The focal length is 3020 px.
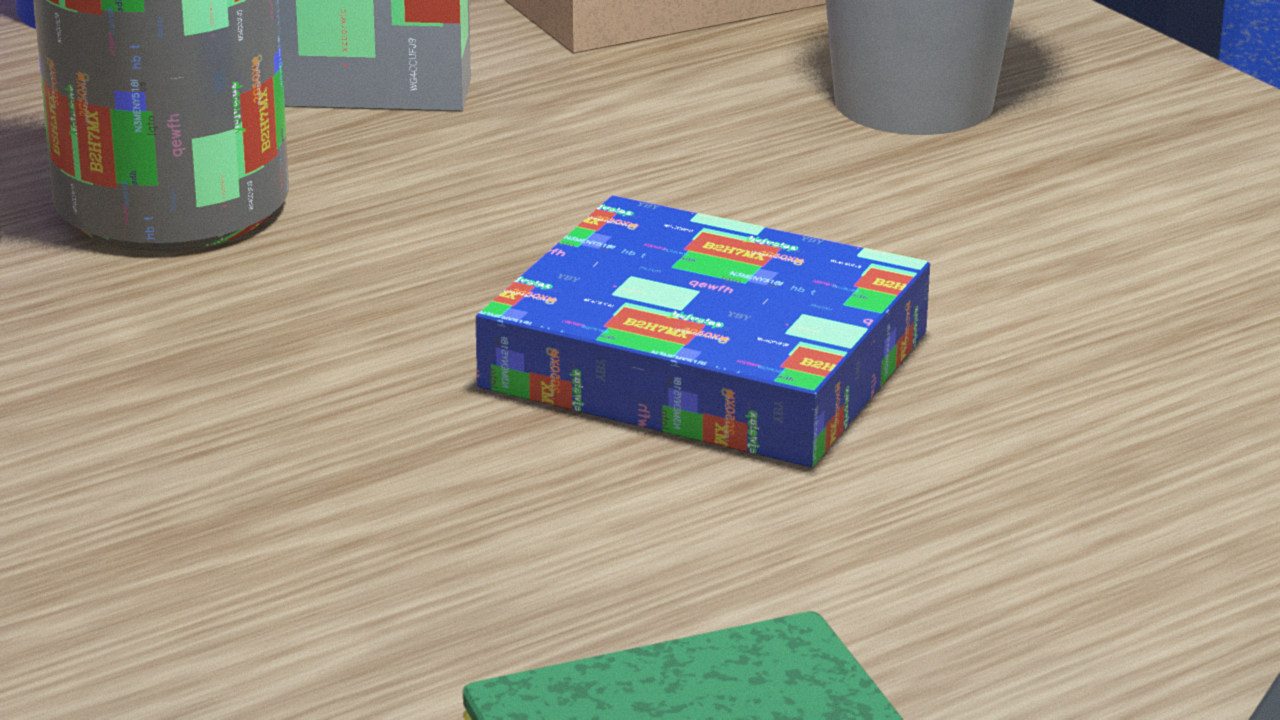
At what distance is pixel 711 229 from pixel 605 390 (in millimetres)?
85

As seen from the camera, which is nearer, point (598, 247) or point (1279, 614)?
point (1279, 614)

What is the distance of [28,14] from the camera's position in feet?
3.85

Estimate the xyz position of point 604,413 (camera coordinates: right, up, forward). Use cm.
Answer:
(-1.1, -1.6, 90.6)

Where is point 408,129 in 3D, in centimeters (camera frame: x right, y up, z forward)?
(-8.4, 8.3, 109.2)

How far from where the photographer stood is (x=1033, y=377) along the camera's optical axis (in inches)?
36.67

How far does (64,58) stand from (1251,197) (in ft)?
1.33

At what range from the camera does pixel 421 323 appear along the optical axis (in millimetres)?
961

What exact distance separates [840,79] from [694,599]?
32.9 cm

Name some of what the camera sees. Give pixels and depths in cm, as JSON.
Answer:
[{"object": "box", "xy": [705, 328], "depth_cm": 90.3}]

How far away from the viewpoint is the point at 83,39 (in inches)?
38.08

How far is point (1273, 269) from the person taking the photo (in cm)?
99.7

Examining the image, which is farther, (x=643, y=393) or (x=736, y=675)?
(x=643, y=393)

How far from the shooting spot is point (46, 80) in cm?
99.2

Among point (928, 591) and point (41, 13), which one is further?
point (41, 13)

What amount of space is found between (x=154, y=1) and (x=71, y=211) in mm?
88

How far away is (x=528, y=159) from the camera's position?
3.512 ft

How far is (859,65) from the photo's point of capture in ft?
3.56
